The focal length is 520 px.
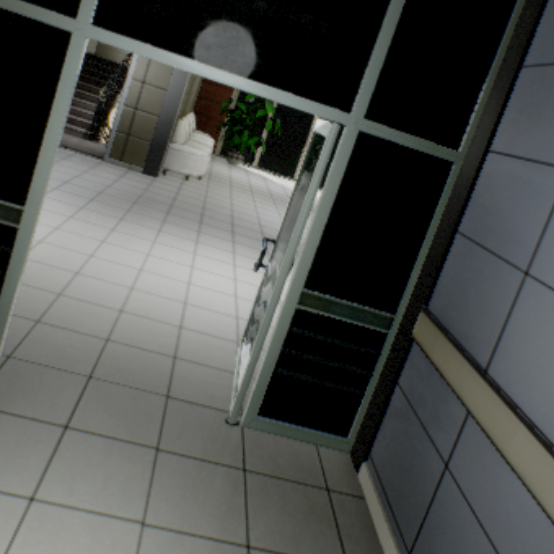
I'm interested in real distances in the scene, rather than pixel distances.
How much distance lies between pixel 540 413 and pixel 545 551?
1.44 feet

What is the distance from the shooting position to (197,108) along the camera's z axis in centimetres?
1510

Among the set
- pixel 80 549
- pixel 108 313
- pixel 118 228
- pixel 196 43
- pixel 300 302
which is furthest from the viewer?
pixel 118 228

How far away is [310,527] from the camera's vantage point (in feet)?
9.69

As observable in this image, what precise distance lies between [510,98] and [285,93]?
1239mm

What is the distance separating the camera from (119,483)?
9.07ft

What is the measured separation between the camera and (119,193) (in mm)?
7751

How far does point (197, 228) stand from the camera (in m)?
7.37

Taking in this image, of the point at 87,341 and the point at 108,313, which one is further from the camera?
the point at 108,313

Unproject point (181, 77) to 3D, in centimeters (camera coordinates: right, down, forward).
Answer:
(-175, -369, 903)

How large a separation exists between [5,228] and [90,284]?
66.1 inches

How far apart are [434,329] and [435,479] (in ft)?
2.30

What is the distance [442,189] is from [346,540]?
6.45 ft

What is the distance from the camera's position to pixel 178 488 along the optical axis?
2.87 metres

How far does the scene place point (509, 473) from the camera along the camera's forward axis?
2.22 metres

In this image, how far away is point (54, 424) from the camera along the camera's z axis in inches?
117

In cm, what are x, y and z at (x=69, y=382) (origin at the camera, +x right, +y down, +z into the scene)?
(-126, 60, 332)

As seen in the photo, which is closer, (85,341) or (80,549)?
(80,549)

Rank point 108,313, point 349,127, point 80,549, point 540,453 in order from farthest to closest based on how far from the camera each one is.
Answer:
point 108,313 > point 349,127 > point 80,549 > point 540,453

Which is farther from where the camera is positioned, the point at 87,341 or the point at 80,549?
the point at 87,341

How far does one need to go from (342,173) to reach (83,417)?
2004 mm

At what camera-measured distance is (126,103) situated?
914 cm

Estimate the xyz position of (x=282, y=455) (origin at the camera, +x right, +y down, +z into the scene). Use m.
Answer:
(0.03, 1.03, 3.40)
